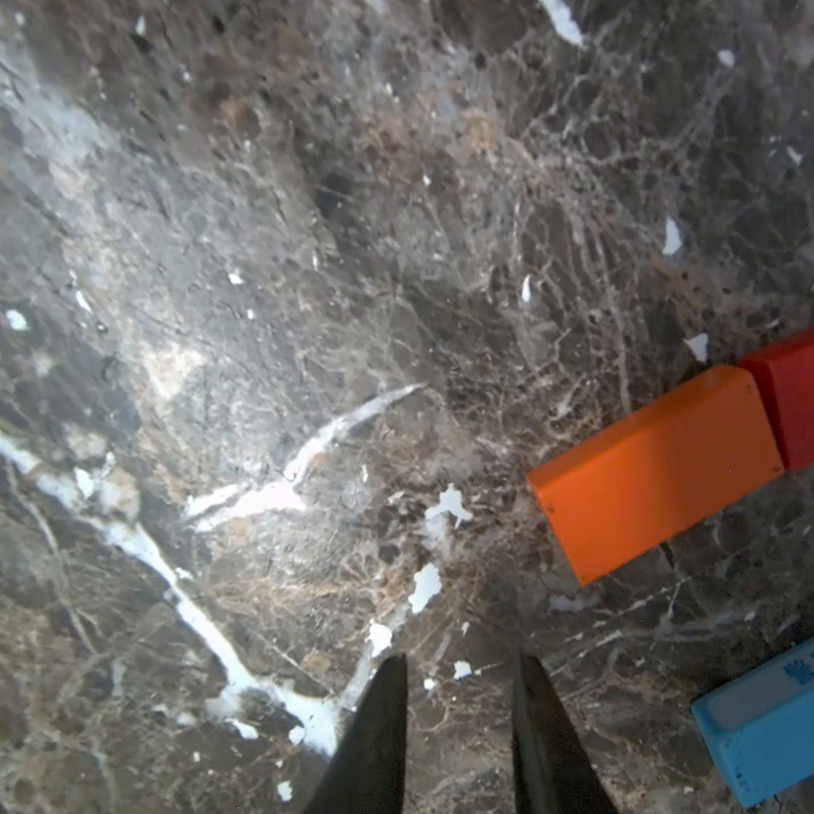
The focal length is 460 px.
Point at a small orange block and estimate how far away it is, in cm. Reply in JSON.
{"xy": [686, 453], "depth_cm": 11.7}
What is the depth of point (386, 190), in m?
0.112
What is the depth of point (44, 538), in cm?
12.2
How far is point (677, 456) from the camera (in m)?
0.117
